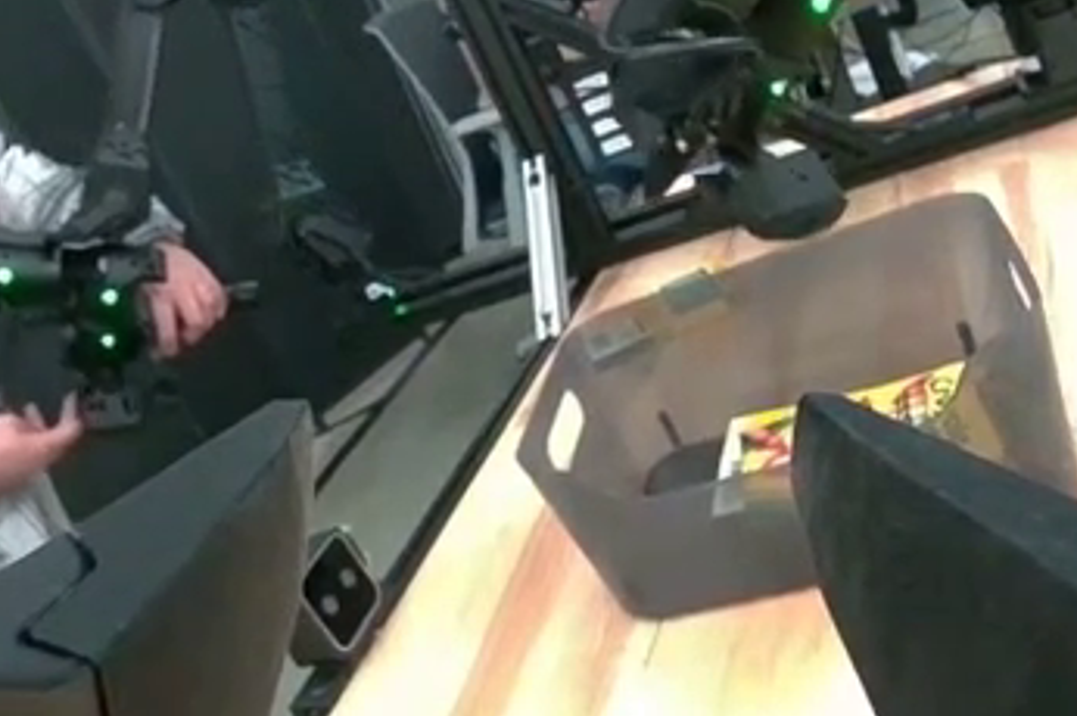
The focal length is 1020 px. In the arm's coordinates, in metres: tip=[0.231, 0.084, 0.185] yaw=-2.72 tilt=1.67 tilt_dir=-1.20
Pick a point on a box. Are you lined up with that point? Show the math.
Box: at (888, 312)
Going straight down, the gripper lands: below the picture
Gap right in the picture ≈ 0.112 m
Gap up in the picture ≈ 0.321 m
Picture right, in the arm's axes = (cos(yaw), sin(yaw)) = (cos(-2.72), sin(-2.72)) = (-0.912, -0.409)
Picture up, in the arm's axes = (-sin(yaw), cos(yaw)) = (0.409, -0.912)
Move = gap right × picture right + gap up × picture up = 0.112 × (-0.912, -0.409) + 0.321 × (0.409, -0.912) = (0.029, -0.339) m
New position = tip + move = (0.231, 0.084) + (0.029, -0.339) = (0.260, -0.255) m
Length of the move = √(0.029² + (-0.339)²) = 0.340 m
Lined up (within 0.02 m)? 0.340 ≥ 0.02, so no
